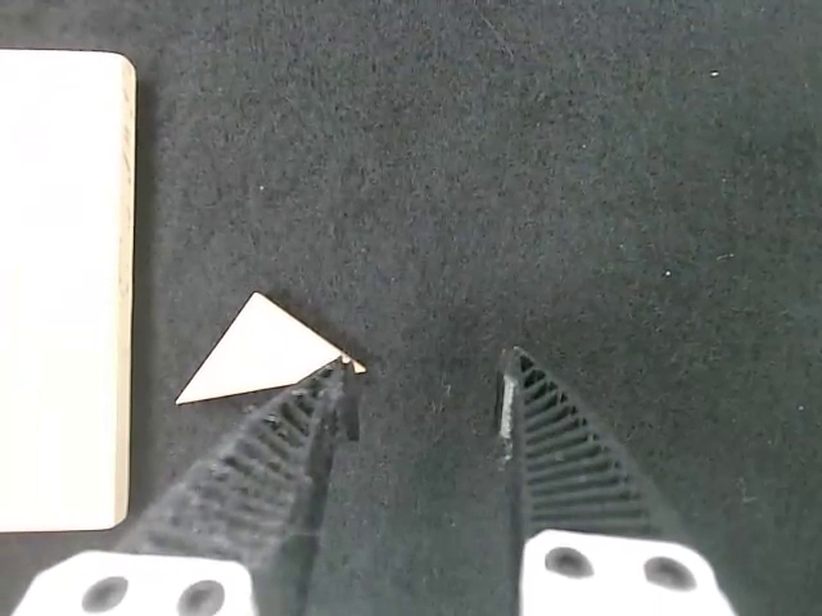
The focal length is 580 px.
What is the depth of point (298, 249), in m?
0.165
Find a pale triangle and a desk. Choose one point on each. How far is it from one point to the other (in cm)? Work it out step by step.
Pale triangle: at (258, 353), depth ≈ 15.3 cm
Desk: at (578, 154), depth ≈ 17.2 cm
Gap in the image plane ≈ 10.6 cm
Depth gap = 17.2 - 15.3 = 1.9 cm
Total distance = √(gap in the image plane² + depth gap²) = √(10.6² + 1.9²) = 10.8 cm
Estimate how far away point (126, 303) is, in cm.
15.7
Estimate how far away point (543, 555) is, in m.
0.077
